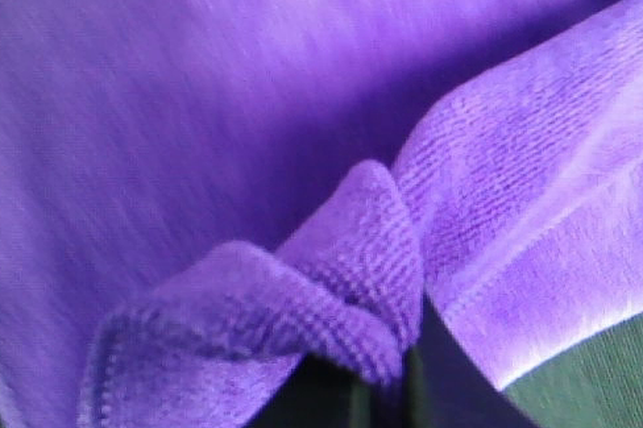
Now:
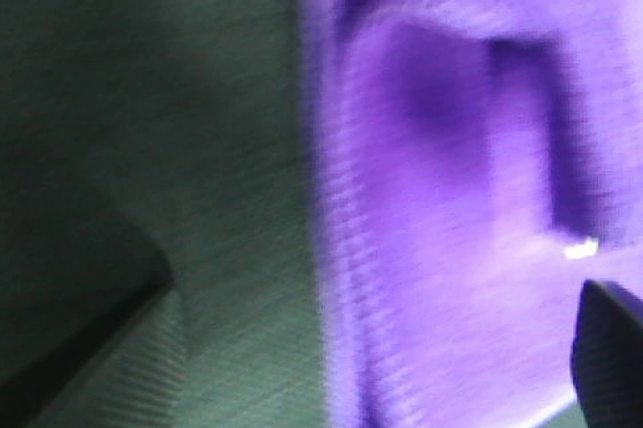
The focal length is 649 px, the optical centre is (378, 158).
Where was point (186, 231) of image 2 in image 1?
out of view
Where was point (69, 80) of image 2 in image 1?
out of view
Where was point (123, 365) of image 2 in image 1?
on the gripper
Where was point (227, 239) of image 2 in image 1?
out of view
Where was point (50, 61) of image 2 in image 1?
out of view
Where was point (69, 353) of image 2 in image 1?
on the gripper
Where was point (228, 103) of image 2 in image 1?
out of view
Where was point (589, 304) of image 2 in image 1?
on the gripper
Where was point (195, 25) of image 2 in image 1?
out of view
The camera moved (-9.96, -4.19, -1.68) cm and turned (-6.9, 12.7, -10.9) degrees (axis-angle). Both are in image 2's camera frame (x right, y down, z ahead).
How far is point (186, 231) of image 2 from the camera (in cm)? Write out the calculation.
Same point in image 1: out of view, so can't triangulate
Estimated depth ≈ 12.0 cm
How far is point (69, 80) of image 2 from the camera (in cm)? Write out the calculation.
Same point in image 1: out of view, so can't triangulate
Estimated depth ≈ 10.3 cm
